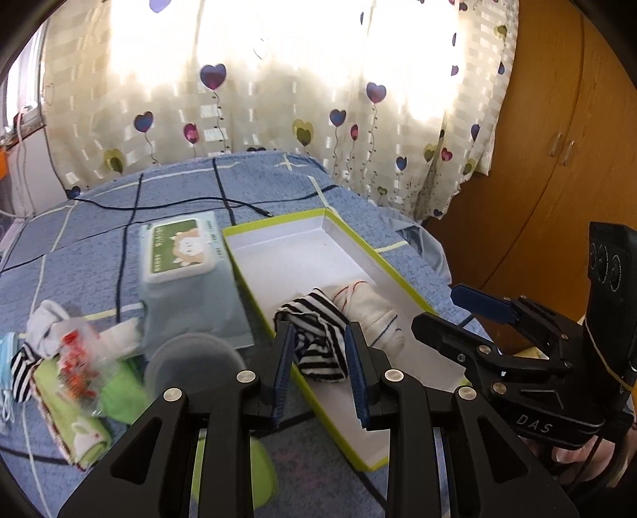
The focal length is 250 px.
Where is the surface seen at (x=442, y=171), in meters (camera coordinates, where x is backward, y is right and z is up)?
(-0.758, 0.457, 0.347)

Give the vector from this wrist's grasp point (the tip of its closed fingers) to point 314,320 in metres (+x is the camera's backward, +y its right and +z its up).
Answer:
(-0.073, -0.001, -0.010)

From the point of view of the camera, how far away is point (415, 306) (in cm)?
25.1

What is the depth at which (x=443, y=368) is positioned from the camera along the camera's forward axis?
0.719 ft

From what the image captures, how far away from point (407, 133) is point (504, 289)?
26.78 inches

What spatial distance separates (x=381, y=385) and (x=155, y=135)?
56.9 cm

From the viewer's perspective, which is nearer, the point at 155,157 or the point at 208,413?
the point at 208,413

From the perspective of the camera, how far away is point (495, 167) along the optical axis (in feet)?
2.19

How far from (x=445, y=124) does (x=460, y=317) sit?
72.2 centimetres

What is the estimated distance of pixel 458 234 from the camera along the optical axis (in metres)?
0.88

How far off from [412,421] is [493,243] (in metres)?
0.96

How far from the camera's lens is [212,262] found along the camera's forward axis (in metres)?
0.19

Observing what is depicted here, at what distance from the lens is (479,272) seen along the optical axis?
0.84 m

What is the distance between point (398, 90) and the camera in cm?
52.2

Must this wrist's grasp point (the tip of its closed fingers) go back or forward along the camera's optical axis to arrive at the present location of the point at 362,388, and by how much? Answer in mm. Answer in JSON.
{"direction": "back", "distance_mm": 56}

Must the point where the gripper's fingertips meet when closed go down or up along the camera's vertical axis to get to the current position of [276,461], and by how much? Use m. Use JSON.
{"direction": "down", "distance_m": 0.113}

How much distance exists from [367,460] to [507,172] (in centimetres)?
94.7

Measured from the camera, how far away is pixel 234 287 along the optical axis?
18.8cm

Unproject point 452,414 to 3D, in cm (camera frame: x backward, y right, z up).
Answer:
(-6.1, 4.5, -4.8)

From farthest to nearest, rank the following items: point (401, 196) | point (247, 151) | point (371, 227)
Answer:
point (401, 196) > point (247, 151) > point (371, 227)

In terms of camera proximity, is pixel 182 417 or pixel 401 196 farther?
pixel 401 196

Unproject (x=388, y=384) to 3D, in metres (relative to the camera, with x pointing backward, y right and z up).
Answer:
(-0.073, 0.024, -0.039)

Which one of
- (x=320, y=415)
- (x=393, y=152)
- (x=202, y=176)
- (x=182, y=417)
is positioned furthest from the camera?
(x=393, y=152)

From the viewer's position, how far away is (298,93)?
18.62 inches

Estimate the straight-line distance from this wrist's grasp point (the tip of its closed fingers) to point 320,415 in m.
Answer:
0.08

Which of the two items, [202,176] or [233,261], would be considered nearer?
[233,261]

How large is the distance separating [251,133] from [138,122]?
0.27 meters
